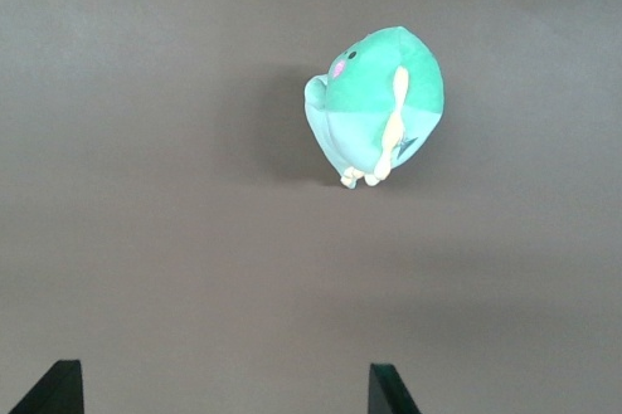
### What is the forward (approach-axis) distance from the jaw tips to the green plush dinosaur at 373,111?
25.5 cm.

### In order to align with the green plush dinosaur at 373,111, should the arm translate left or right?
That's right.

